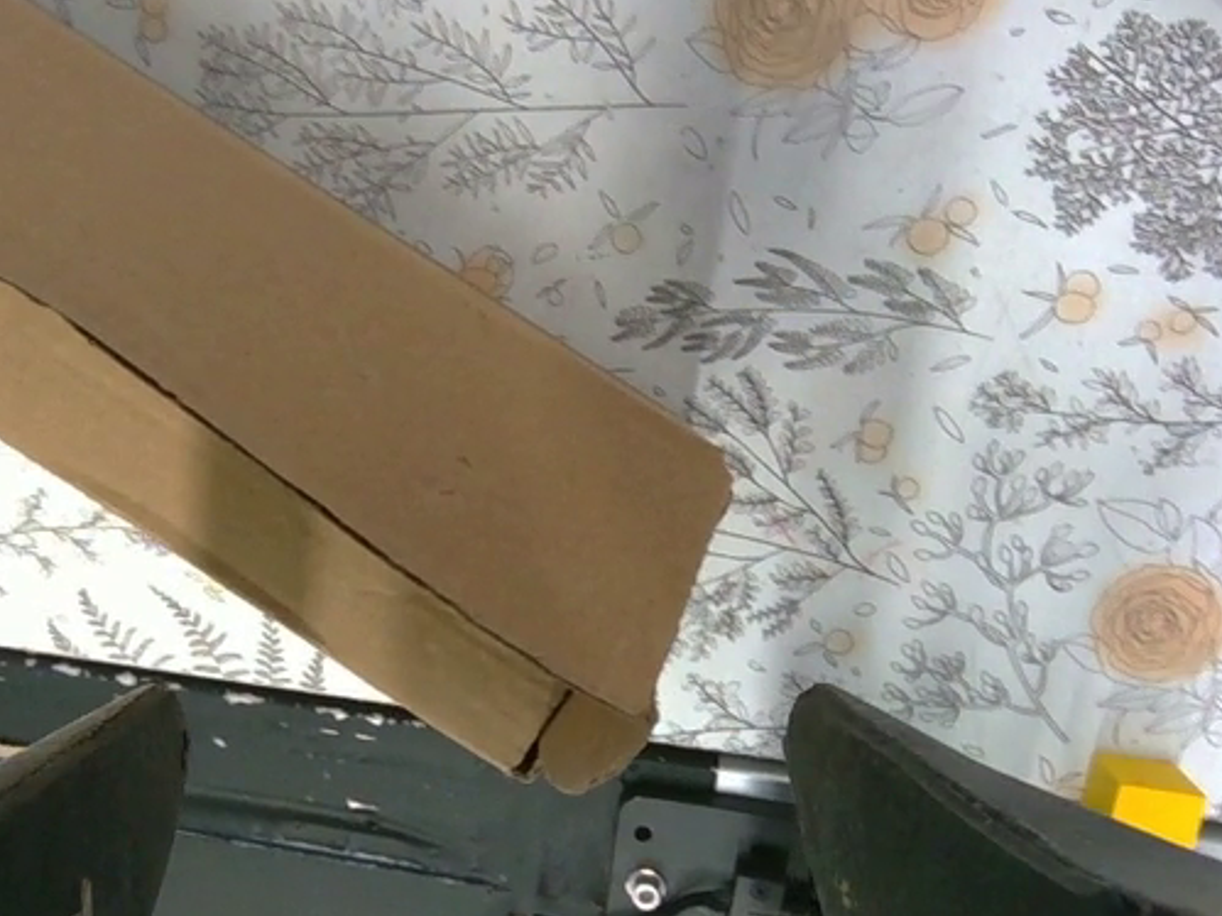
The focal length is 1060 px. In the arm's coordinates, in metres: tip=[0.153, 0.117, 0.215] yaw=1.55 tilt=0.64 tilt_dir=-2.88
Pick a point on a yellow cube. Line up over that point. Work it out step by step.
Yellow cube: at (1139, 789)
Spot straight below the gripper: (621, 466)
Error right in the picture ≈ 0.164 m
Error up in the picture ≈ -0.092 m
Picture right, in the arm's axes = (cos(yaw), sin(yaw)) = (cos(1.55), sin(1.55)) = (0.021, 1.000)
Picture up, in the arm's axes = (-sin(yaw), cos(yaw)) = (-1.000, 0.021)
Move = error right * picture right + error up * picture up = 0.164 * (0.021, 1.000) + (-0.092) * (-1.000, 0.021) = (0.095, 0.162) m
New position = tip + move = (0.153, 0.117) + (0.095, 0.162) = (0.248, 0.279) m
Length of the move = sqrt(0.095^2 + 0.162^2) = 0.188 m
Already lined up (within 0.02 m)? 0.188 >= 0.02, so no
